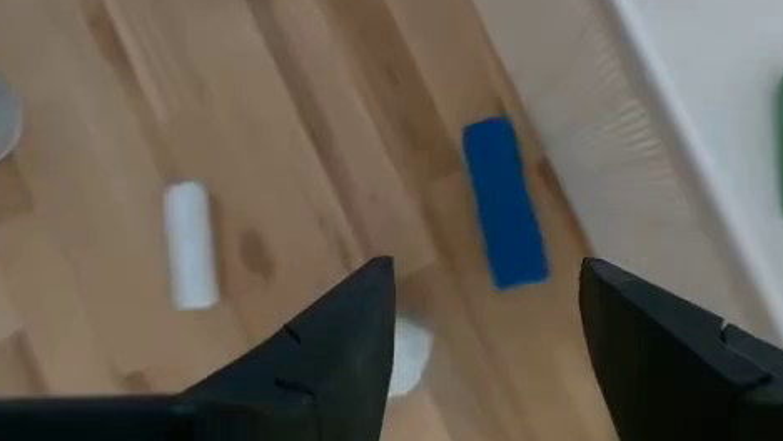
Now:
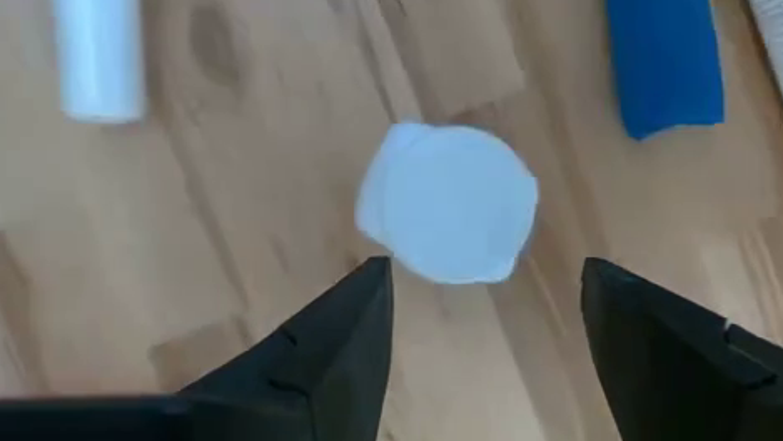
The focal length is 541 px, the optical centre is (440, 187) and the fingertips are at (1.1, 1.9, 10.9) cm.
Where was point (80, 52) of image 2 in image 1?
[184, 273]
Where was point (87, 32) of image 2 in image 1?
[187, 262]
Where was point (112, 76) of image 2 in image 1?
[199, 282]
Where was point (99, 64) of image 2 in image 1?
[194, 279]
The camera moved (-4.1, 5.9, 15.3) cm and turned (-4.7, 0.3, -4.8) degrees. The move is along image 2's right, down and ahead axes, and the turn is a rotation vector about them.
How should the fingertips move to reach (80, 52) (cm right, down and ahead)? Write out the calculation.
In image 1: (184, 273)
Lens distortion: small
Without the rotation = (184, 273) rotated by (4.7, -0.3, 4.8) degrees = (178, 207)
Shift in y = 207 − 52 = 155 px
Pixels from centre = 207 − 187 = 20 px
Depth = (focal length × move down − pixels from centre × move ahead) ÷ shift = (541 × 5.9 − 20 × 15.3) ÷ 155 = (3191.9 − 306) ÷ 155 = 2885.9 ÷ 155 = 18.6 cm
Right of the camera = (x − centre x) × depth ÷ focal length = (80 − 440) × 18.6 ÷ 541 = -12.4 cm
Down from the camera = (y − centre y) × depth ÷ focal length = (52 − 187) × 18.6 ÷ 541 = -4.6 cm
Offset = (right, down, depth) − fingertips = (-12.4, -4.6, 18.6) − (1.1, 1.9, 10.9) = (-13.5, -6.5, 7.7) cm
Is that point where the fingertips would close? no
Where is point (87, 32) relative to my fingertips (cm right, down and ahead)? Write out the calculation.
In image 1: (187, 262)
Lens distortion: small
Without the rotation = (187, 262) rotated by (4.7, -0.3, 4.8) degrees = (182, 196)
Shift in y = 196 − 32 = 164 px
Pixels from centre = 196 − 187 = 9 px
Depth = (focal length × move down − pixels from centre × move ahead) ÷ shift = (541 × 5.9 − 9 × 15.3) ÷ 164 = (3191.9 − 137.7) ÷ 164 = 3054.2 ÷ 164 = 18.6 cm
Right of the camera ≈ -12.3 cm
Down from the camera ≈ -5.4 cm
Offset = (right, down, depth) − fingertips = (-12.3, -5.4, 18.6) − (1.1, 1.9, 10.9) = (-13.4, -7.3, 7.7) cm
Is that point where the fingertips would close? no
